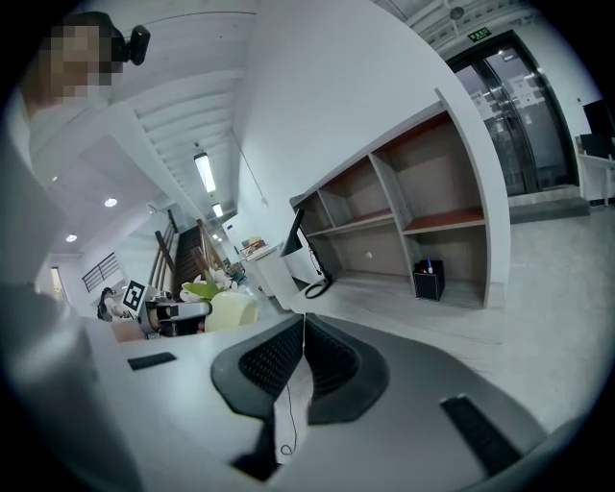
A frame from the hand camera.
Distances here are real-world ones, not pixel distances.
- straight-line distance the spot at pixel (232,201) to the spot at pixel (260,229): 2.21 meters
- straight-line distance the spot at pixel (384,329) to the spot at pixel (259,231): 2.84 meters
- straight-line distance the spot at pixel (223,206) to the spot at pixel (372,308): 4.77 meters
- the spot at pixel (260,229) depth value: 2.74 meters
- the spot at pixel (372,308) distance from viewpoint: 0.55 meters
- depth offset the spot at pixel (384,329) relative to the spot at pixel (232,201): -3.66 meters
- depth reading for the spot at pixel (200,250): 2.20 meters
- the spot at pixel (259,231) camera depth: 2.90 meters
